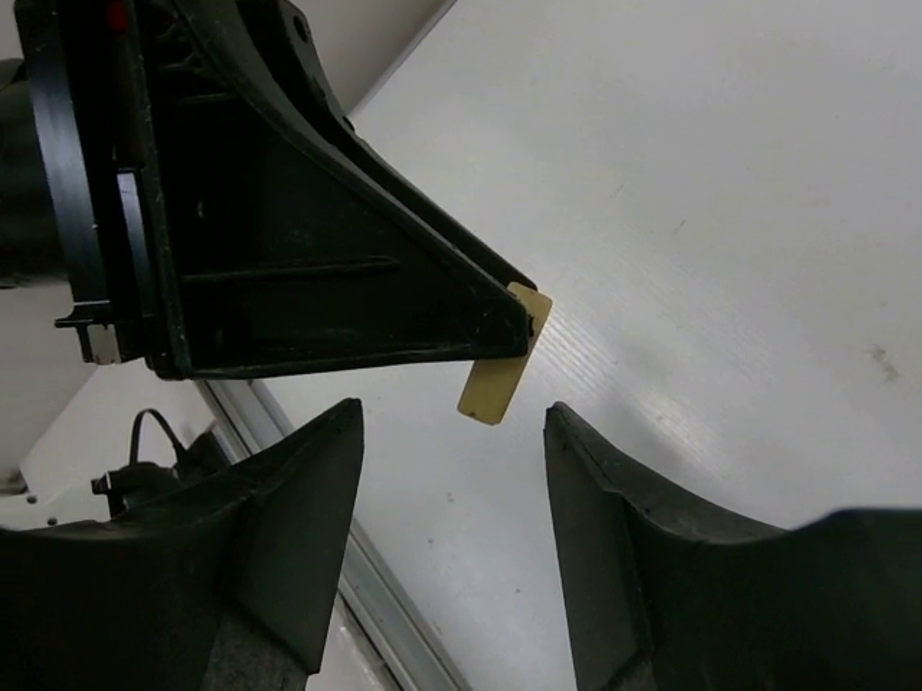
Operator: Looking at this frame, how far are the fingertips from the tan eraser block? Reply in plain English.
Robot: The Euclidean distance from the gripper fingertips to the tan eraser block is 1.5 cm.
